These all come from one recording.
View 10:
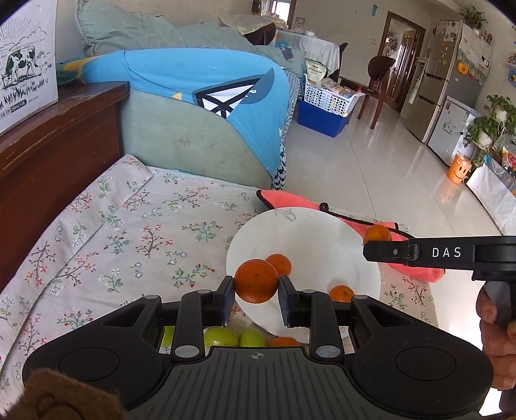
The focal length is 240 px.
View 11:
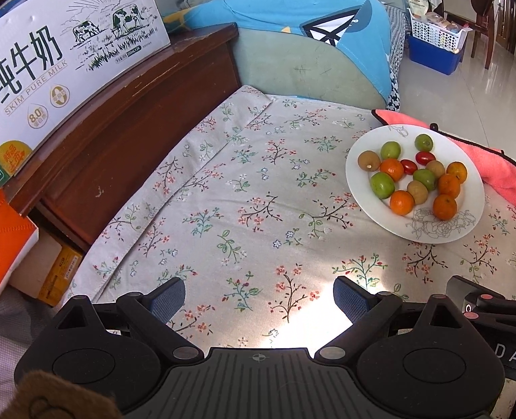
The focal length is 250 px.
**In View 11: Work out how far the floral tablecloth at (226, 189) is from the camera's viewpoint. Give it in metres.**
0.351

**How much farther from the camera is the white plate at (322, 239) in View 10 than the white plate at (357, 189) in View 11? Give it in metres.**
0.050

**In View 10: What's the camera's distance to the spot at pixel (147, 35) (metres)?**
0.587

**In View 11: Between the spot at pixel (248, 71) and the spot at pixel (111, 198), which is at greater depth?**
spot at pixel (248, 71)

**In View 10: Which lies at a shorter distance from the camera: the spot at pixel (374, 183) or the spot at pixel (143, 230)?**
spot at pixel (143, 230)

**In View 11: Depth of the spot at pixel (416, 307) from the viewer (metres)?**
0.082

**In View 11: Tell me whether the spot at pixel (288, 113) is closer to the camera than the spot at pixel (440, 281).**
Nope.

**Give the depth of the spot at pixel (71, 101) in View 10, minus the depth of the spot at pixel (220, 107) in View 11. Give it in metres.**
-0.191

